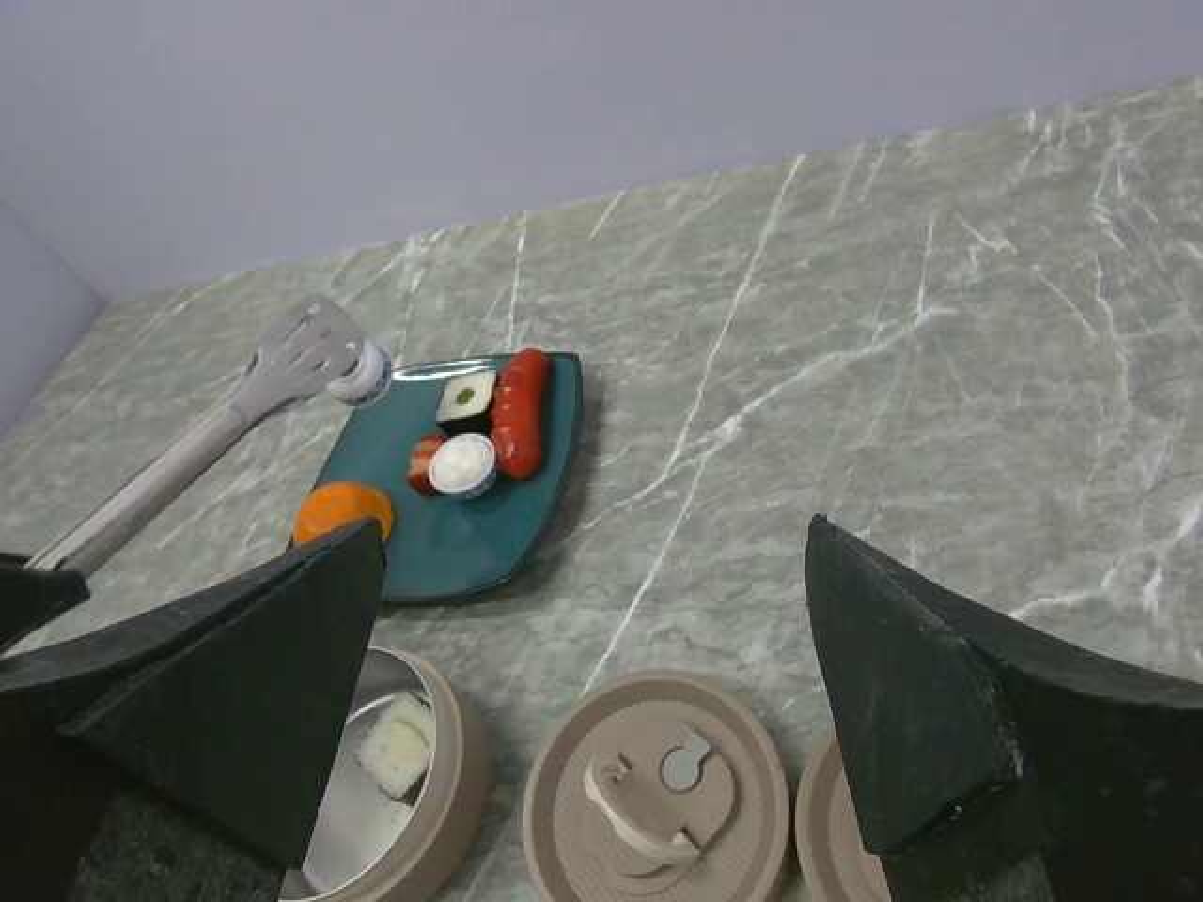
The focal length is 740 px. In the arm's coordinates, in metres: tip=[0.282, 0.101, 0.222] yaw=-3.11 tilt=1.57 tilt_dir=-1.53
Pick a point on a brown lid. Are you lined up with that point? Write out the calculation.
Brown lid: at (658, 793)
Where the gripper would land if lowered straight down: (775, 794)
Offset right in the image ≈ -0.049 m
Offset up in the image ≈ 0.005 m
Image right, in the arm's axes = (cos(yaw), sin(yaw)) = (cos(-3.11), sin(-3.11)) = (-1.000, -0.032)
Image up, in the arm's axes = (-sin(yaw), cos(yaw)) = (0.032, -1.000)
Move = offset right × image right + offset up × image up = -0.049 × (-1.000, -0.032) + 0.005 × (0.032, -1.000) = (0.049, -0.003) m
Target = tip + move = (0.282, 0.101) + (0.049, -0.003) = (0.331, 0.098) m
Distance to move = √(0.049² + (-0.003)²) = 0.049 m
Lined up (within 0.02 m)? 0.049 ≥ 0.02, so no
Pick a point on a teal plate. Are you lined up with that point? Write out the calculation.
Teal plate: at (453, 549)
Where the gripper would land if lowered straight down: (775, 794)
Offset right in the image ≈ -0.170 m
Offset up in the image ≈ 0.148 m
Image right, in the arm's axes = (cos(yaw), sin(yaw)) = (cos(-3.11), sin(-3.11)) = (-1.000, -0.032)
Image up, in the arm's axes = (-sin(yaw), cos(yaw)) = (0.032, -1.000)
Move = offset right × image right + offset up × image up = -0.170 × (-1.000, -0.032) + 0.148 × (0.032, -1.000) = (0.175, -0.143) m
Target = tip + move = (0.282, 0.101) + (0.175, -0.143) = (0.457, -0.042) m
Distance to move = √(0.175² + (-0.143)²) = 0.226 m
Lined up (within 0.02 m)? 0.226 ≥ 0.02, so no
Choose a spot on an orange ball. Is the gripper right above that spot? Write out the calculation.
Orange ball: at (331, 506)
Where the gripper would land if lowered straight down: (775, 794)
Offset right in the image ≈ -0.243 m
Offset up in the image ≈ 0.176 m
Image right, in the arm's axes = (cos(yaw), sin(yaw)) = (cos(-3.11), sin(-3.11)) = (-1.000, -0.032)
Image up, in the arm's axes = (-sin(yaw), cos(yaw)) = (0.032, -1.000)
Move = offset right × image right + offset up × image up = -0.243 × (-1.000, -0.032) + 0.176 × (0.032, -1.000) = (0.249, -0.168) m
Target = tip + move = (0.282, 0.101) + (0.249, -0.168) = (0.531, -0.067) m
Distance to move = √(0.249² + (-0.168)²) = 0.300 m
Lined up (within 0.02 m)? 0.300 ≥ 0.02, so no
